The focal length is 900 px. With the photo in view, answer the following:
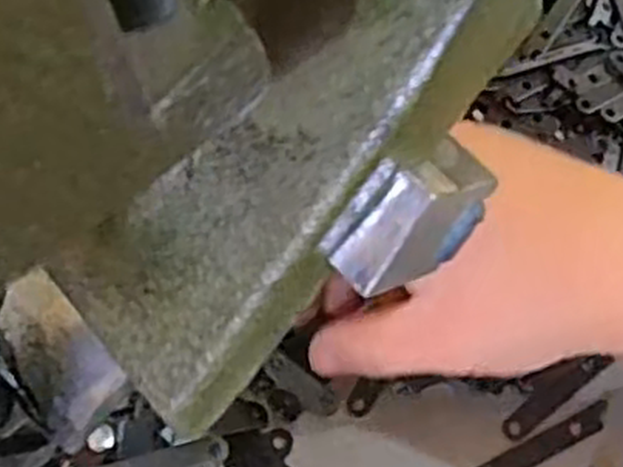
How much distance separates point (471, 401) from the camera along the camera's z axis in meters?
0.32

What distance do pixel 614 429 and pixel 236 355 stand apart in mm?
210

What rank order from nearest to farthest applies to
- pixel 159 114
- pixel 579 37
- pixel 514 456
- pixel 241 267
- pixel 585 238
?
1. pixel 159 114
2. pixel 241 267
3. pixel 585 238
4. pixel 514 456
5. pixel 579 37

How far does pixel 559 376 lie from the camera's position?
0.32 m

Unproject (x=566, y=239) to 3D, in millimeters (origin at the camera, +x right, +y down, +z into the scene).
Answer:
(72, 2, 250)

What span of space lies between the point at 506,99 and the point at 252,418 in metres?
0.16

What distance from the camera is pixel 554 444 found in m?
0.32

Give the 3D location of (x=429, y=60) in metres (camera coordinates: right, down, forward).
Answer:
(0.014, -0.021, 0.109)

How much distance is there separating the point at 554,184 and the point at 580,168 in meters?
0.01

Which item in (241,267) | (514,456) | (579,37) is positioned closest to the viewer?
(241,267)

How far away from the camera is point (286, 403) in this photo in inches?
12.63

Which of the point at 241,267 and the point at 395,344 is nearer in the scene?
the point at 241,267

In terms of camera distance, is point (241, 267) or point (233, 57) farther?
point (241, 267)

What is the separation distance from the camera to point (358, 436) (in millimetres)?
317

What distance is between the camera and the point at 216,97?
9.1 cm

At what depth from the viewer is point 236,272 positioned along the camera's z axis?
138 millimetres

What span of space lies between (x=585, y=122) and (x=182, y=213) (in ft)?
0.85

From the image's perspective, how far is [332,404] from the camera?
32.0 centimetres

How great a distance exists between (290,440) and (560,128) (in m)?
0.16

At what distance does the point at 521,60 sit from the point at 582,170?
11.4 cm

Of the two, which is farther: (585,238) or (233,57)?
(585,238)

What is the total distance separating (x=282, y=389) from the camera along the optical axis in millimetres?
323

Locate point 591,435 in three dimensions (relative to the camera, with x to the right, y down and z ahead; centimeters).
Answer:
(9.8, 7.0, 31.5)
